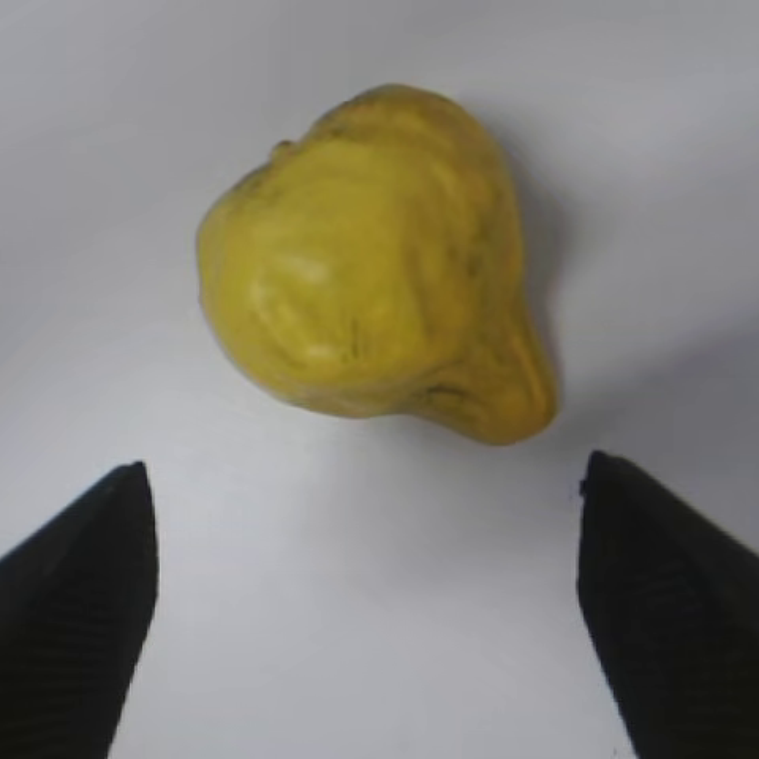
fingers to the pear at 370,261 how far Answer: approximately 4.2 cm
